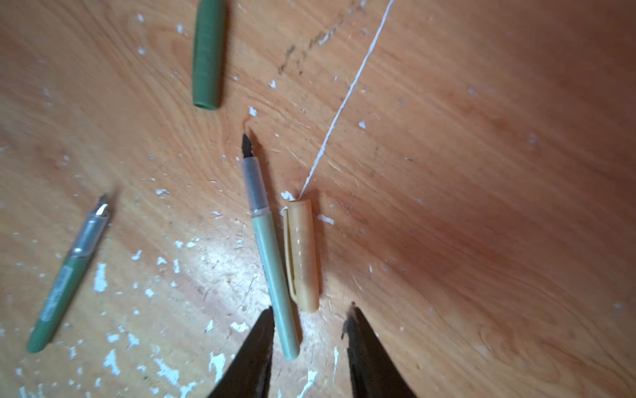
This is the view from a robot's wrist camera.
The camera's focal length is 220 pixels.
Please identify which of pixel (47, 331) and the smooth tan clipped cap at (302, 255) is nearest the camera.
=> smooth tan clipped cap at (302, 255)
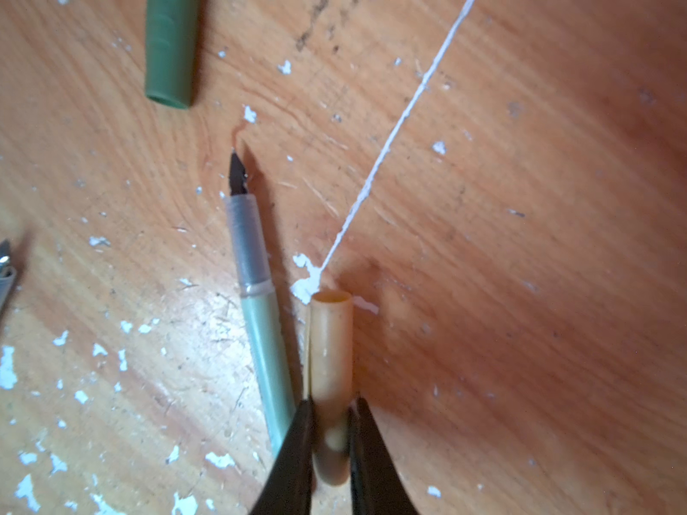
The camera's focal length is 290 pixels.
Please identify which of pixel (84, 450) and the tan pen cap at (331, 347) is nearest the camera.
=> tan pen cap at (331, 347)
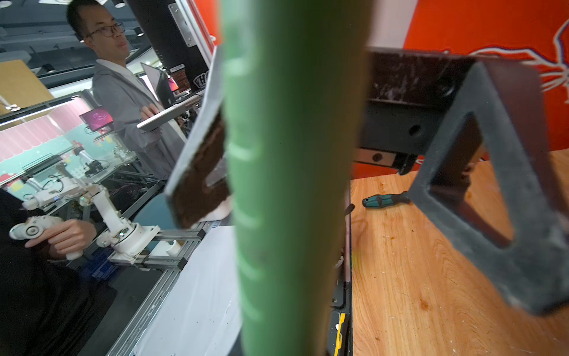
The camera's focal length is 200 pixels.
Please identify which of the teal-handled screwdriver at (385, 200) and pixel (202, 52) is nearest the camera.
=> teal-handled screwdriver at (385, 200)
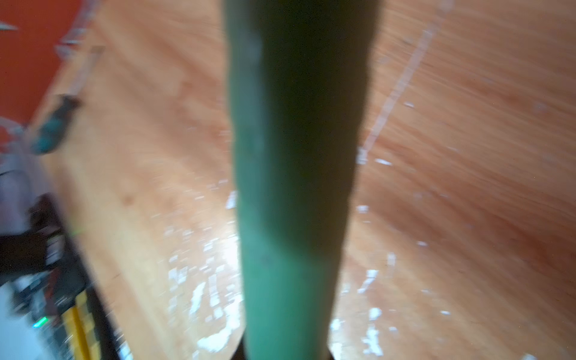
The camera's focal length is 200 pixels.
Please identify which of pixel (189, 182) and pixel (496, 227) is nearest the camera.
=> pixel (496, 227)
